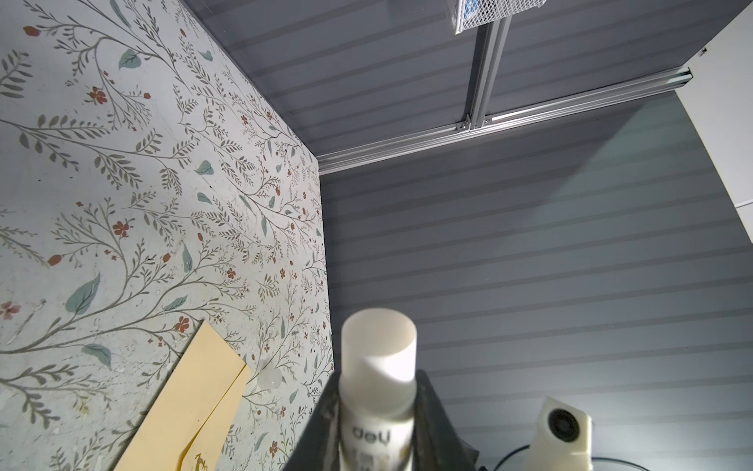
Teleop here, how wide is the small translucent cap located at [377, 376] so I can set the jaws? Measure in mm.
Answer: 21 millimeters
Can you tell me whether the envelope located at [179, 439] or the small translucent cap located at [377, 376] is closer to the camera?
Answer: the small translucent cap
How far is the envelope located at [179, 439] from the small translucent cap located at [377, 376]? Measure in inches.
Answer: 11.9 inches
